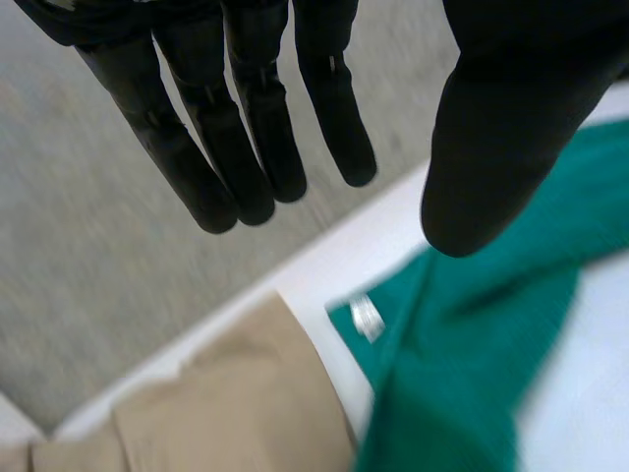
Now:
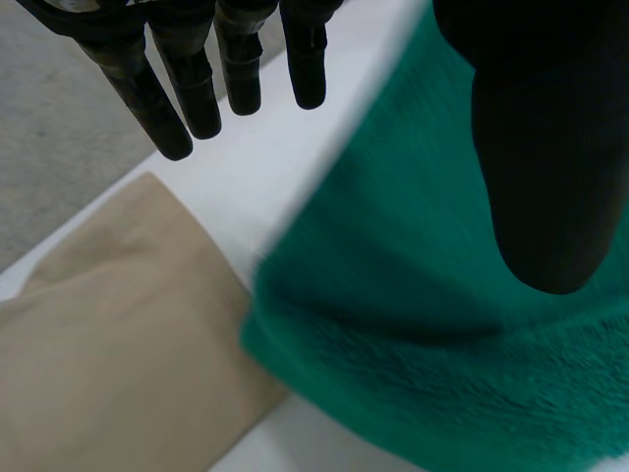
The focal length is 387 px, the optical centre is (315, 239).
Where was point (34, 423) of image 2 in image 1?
[177, 443]
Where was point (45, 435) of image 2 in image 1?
[183, 452]
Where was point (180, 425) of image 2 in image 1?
[269, 459]
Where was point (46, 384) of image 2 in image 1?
[186, 418]
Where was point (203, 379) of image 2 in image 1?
[289, 429]
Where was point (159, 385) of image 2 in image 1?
[259, 430]
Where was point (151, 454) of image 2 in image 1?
out of view
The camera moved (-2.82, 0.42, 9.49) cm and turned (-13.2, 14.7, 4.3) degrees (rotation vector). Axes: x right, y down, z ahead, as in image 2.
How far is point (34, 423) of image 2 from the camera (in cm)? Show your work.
In image 1: (177, 443)
Lens distortion: small
Corrected for the turn = (177, 443) rotated by (13.2, -14.7, -4.3) degrees = (85, 370)
Shift in y = 370 - 423 = -53 px
Pixels from centre = 370 - 239 = 131 px
Depth = (focal length * move down - pixels from centre * move ahead) / shift = (387 * 0.42 - 131 * 9.49) / (-53) = (162.54 - 1243.19) / (-53) = -1080.65 / (-53) = 20.4 cm
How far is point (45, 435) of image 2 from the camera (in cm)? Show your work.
In image 1: (183, 452)
Lens distortion: small
Corrected for the turn = (183, 452) rotated by (13.2, -14.7, -4.3) degrees = (94, 377)
Shift in y = 377 - 435 = -58 px
Pixels from centre = 377 - 239 = 138 px
Depth = (focal length * move down - pixels from centre * move ahead) / shift = (387 * 0.42 - 138 * 9.49) / (-58) = (162.54 - 1309.62) / (-58) = -1147.08 / (-58) = 19.8 cm
